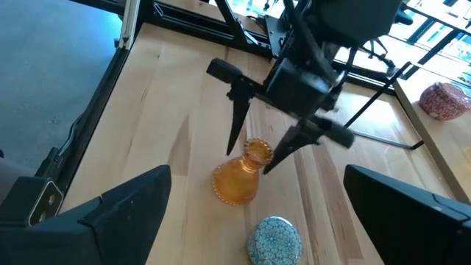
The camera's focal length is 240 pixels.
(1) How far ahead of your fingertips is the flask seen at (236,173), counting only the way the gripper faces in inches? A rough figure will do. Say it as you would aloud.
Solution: eight inches
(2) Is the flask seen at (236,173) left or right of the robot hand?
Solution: left
